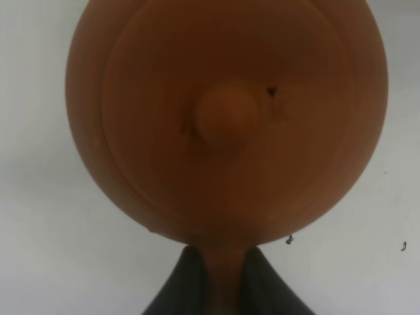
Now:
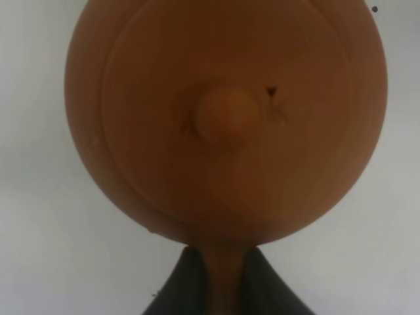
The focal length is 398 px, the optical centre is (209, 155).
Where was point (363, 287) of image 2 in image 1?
[344, 298]
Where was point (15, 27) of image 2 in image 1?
[26, 99]
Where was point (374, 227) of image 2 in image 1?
[346, 244]
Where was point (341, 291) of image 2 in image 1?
[325, 304]
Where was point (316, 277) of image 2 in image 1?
[301, 292]
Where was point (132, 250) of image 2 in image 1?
[138, 280]
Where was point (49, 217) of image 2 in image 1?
[65, 256]
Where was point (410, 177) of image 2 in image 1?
[371, 198]
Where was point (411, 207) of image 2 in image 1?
[375, 224]
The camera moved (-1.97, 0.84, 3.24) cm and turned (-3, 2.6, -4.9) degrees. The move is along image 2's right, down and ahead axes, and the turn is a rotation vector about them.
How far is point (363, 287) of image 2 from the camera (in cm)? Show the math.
Match in image 1: (344, 298)
Lens distortion: small
Without the rotation = (344, 298) rotated by (3, -2.6, 4.9) degrees = (311, 283)
Shift in x = 311 - 363 = -52 px
Pixels from centre = 311 - 209 = 102 px
Depth = (focal length * move right - pixels from centre * move ahead) / shift = (398 * (-1.97) - 102 * 3.24) / (-52) = (-784.06 - 330.48) / (-52) = -1114.54 / (-52) = 21.4 cm
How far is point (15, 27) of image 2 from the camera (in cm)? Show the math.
Match in image 1: (26, 99)
Lens distortion: small
Without the rotation = (26, 99) rotated by (3, -2.6, 4.9) degrees = (8, 59)
Shift in y = 59 - 27 = 32 px
Pixels from centre = 59 - 155 = -96 px
Depth = (focal length * move down - pixels from centre * move ahead) / shift = (398 * 0.84 - (-96) * 3.24) / 32 = (334.32 - (-311.04)) / 32 = 645.36 / 32 = 20.2 cm
